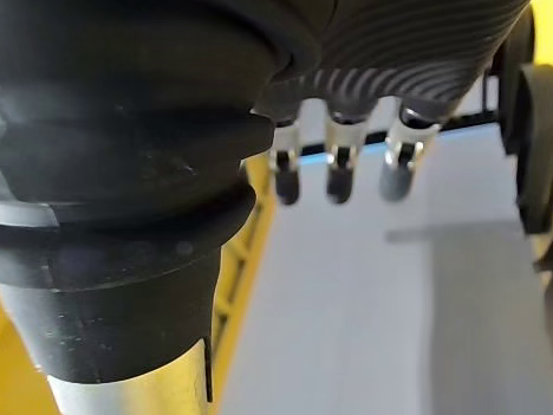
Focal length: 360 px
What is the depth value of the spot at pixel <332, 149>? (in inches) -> About 6.4 inches.
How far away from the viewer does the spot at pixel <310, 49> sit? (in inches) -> About 2.5 inches.
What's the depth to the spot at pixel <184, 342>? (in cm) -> About 6.9 centimetres.
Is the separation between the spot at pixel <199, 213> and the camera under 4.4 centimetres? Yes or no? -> No.
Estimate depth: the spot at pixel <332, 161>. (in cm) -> About 17.2 centimetres.
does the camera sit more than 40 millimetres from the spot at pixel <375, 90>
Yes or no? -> Yes.
